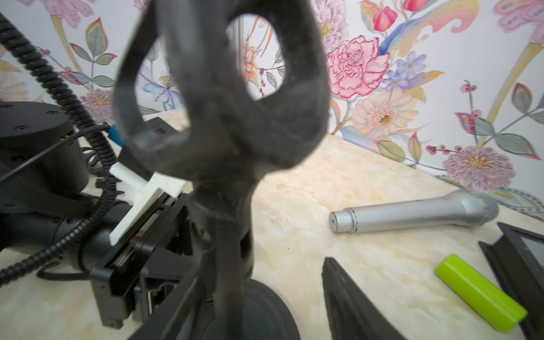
tool tip to the silver microphone at (463, 208), distance please
323 millimetres

To aim at the black disc at (269, 321), where should the TCP go, across and up or down?
2 millimetres to the right, then 97 millimetres down

Along the gripper's forward direction, how far do the fingertips have left to the black disc at (269, 321)?
26 millimetres

